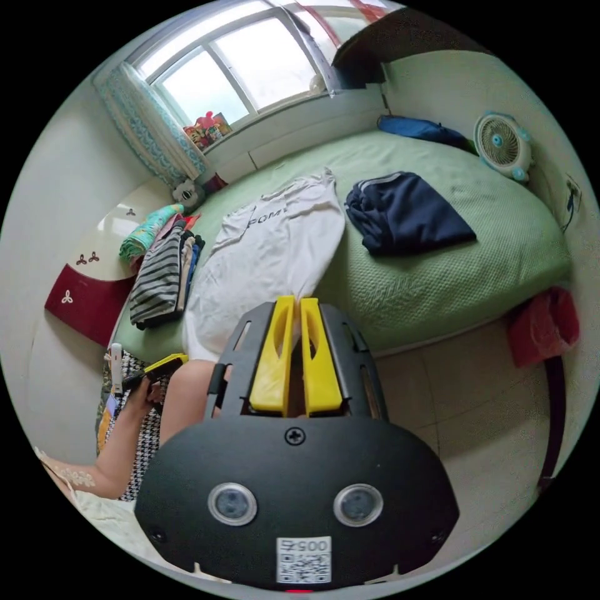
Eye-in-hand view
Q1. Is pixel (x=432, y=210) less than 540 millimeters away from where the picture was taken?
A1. Yep.

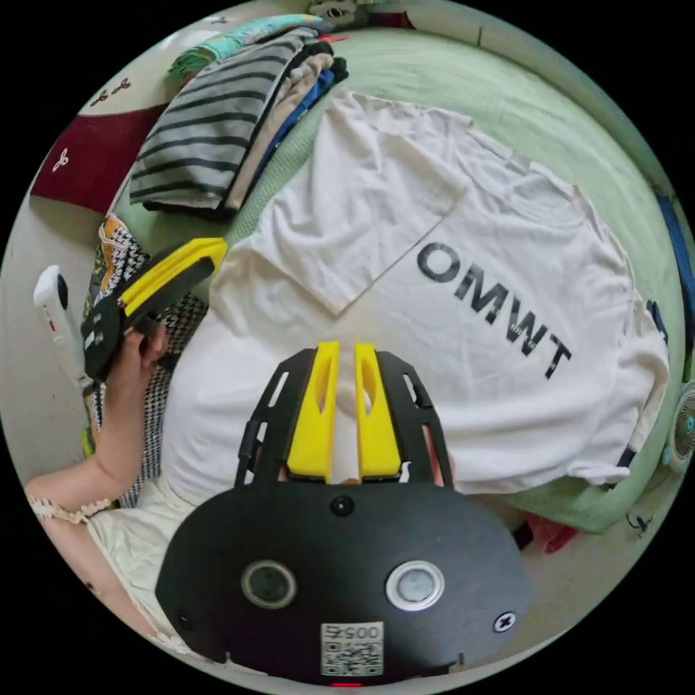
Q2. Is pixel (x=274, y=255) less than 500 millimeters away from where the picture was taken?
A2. Yep.

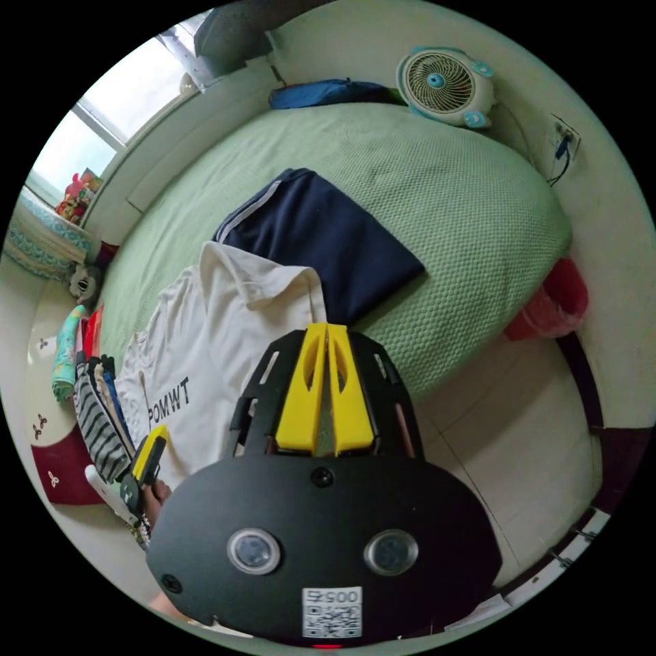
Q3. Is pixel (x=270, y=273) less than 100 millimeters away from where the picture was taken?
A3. Nope.

